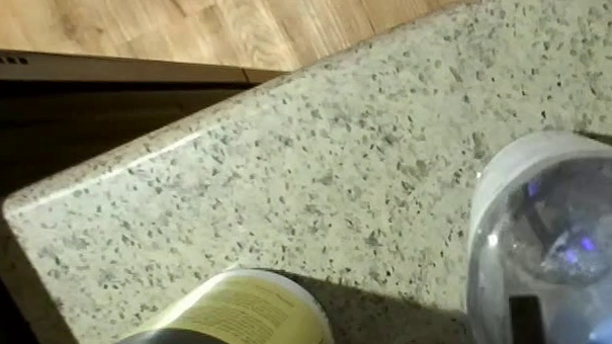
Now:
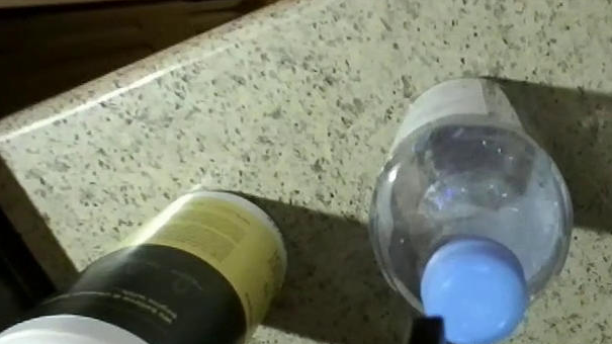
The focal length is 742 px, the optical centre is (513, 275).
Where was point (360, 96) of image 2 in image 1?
[424, 157]
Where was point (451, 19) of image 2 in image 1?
[531, 67]
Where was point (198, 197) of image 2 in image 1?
[234, 276]
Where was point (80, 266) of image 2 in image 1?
out of view
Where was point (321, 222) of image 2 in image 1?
[374, 305]
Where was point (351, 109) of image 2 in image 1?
[413, 173]
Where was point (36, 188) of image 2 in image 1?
[50, 269]
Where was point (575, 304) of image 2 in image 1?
out of view
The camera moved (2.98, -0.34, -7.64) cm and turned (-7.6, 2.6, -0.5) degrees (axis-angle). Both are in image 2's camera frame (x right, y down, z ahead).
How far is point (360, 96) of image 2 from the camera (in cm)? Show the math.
Match in image 1: (424, 157)
Lens distortion: small
Without the rotation = (424, 157) rotated by (7.6, -2.6, 0.5) degrees = (388, 51)
Parallax in y = 51 - 96 = -45 px
Pixels from centre = 51 - 275 = -224 px
Depth = (focal length * move down - pixels from centre * move ahead) / parallax = (742 * (-0.34) - (-224) * (-7.64)) / (-45) = (-252.28 - 1711.36) / (-45) = -1963.64 / (-45) = 43.6 cm
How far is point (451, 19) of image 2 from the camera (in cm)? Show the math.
Match in image 1: (531, 67)
Lens distortion: small
Without the rotation = (531, 67) rotated by (7.6, -2.6, 0.5) degrees = (500, -44)
Parallax in y = -44 - 19 = -63 px
Pixels from centre = -44 - 275 = -319 px
Depth = (focal length * move down - pixels from centre * move ahead) / parallax = (742 * (-0.34) - (-319) * (-7.64)) / (-63) = (-252.28 - 2437.16) / (-63) = -2689.44 / (-63) = 42.7 cm
